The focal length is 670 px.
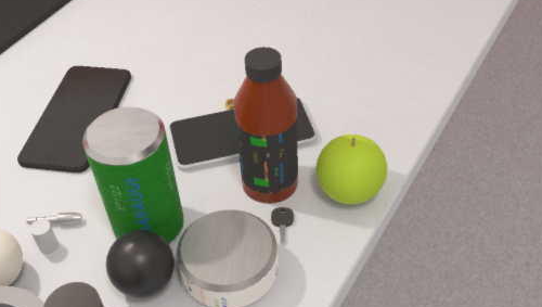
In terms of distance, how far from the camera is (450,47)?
786 millimetres

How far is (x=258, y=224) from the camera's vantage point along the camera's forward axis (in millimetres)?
570

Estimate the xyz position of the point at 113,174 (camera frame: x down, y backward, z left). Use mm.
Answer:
(16, -518, 123)

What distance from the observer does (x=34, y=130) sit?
702 millimetres

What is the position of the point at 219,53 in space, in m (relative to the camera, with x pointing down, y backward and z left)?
(-0.118, -0.795, 0.061)

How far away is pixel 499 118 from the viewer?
185.8 centimetres

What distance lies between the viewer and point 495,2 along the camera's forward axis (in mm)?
844

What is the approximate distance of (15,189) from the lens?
25.82 inches

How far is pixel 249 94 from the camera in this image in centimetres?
55.2

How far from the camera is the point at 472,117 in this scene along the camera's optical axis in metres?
1.865

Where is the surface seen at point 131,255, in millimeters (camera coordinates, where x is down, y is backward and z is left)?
(81, -527, 111)

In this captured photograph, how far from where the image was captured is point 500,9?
0.834 m
